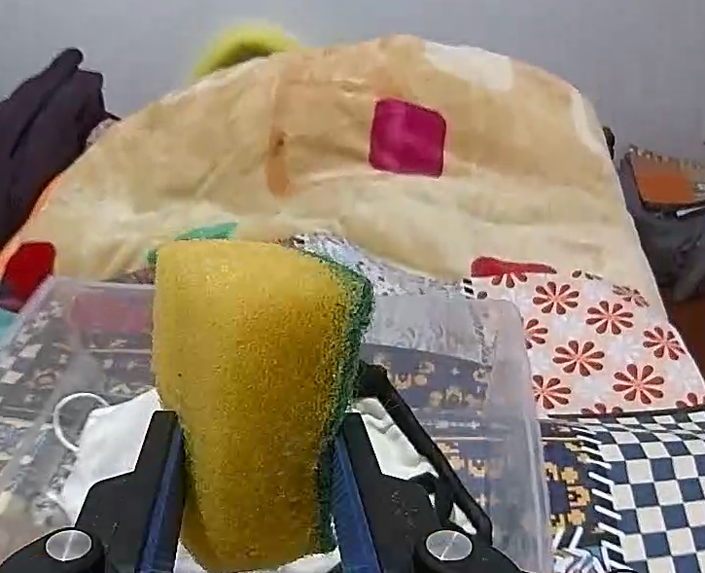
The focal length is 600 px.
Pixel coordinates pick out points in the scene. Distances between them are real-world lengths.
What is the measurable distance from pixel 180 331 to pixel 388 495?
4.8 centimetres

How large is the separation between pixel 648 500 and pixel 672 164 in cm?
129.7

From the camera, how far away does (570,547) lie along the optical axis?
256 mm

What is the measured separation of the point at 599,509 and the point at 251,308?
248 millimetres

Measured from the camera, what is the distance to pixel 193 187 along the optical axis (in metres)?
0.68

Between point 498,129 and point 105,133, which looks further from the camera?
point 105,133

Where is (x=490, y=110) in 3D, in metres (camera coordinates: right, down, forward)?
(0.167, -0.204, 0.677)

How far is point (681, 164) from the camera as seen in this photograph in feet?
4.32

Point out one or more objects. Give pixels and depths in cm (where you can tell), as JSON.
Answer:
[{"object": "sponge", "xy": [248, 400], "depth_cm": 10.2}, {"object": "clear bin", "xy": [502, 381]}]

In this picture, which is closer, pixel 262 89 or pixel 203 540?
pixel 203 540

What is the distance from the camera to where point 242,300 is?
0.330ft

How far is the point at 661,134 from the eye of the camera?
1472 millimetres

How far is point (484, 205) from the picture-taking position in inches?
23.92

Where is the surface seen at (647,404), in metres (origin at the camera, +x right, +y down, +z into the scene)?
(0.215, 0.082, 0.391)

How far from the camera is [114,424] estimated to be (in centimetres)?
27.1

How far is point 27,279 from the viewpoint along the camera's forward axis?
0.61 metres

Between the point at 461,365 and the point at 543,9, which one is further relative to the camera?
the point at 543,9

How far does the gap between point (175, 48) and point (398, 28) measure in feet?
1.86
